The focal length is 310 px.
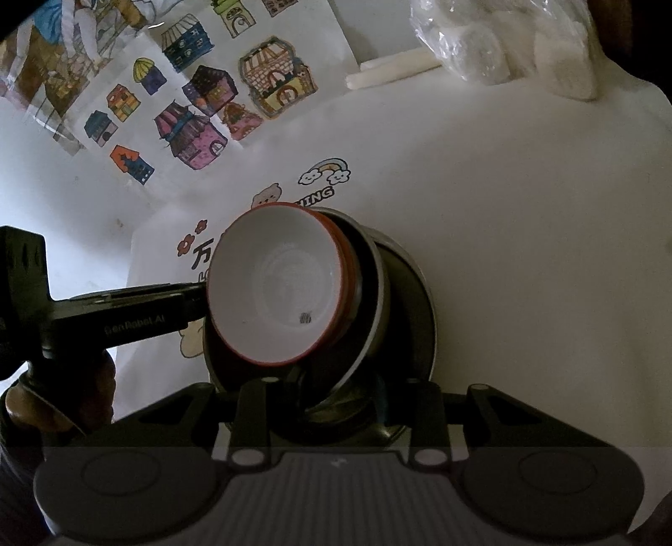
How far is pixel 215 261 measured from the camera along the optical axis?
16.0 centimetres

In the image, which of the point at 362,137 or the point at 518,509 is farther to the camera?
the point at 362,137

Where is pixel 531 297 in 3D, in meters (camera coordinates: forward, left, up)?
(0.169, -0.120, -0.004)

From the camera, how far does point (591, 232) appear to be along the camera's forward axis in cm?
16.2

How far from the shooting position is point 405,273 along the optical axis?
0.16 metres

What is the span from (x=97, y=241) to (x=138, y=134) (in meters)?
0.25

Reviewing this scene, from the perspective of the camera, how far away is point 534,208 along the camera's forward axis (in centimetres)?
18.9

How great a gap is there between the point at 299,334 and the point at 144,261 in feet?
1.19

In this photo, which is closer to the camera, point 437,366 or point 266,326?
point 266,326

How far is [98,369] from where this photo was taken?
0.13 meters

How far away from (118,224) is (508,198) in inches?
22.22

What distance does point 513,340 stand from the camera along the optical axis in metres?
0.17

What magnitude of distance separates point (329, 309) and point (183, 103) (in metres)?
0.36

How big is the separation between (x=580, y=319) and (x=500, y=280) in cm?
6.0

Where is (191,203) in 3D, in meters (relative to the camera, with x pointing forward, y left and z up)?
(0.386, 0.205, 0.121)

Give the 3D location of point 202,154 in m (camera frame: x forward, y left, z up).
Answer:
(0.383, 0.196, 0.195)

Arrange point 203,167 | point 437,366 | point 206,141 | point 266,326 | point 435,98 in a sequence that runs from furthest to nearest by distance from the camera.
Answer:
point 203,167 > point 206,141 > point 435,98 > point 437,366 > point 266,326

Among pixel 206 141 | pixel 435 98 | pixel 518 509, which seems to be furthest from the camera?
pixel 206 141

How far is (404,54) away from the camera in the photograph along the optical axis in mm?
297

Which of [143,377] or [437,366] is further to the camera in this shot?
[143,377]

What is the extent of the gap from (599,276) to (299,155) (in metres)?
0.31

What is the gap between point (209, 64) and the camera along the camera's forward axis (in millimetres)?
274

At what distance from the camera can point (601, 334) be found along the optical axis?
13.8 cm
